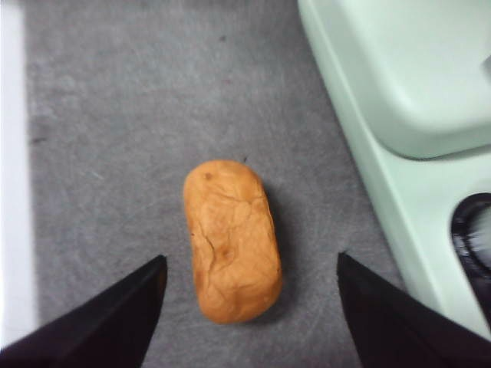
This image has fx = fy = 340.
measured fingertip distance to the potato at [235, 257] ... 4.9 cm.
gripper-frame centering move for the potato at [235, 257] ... Left by 0.9 cm and down by 2.4 cm.
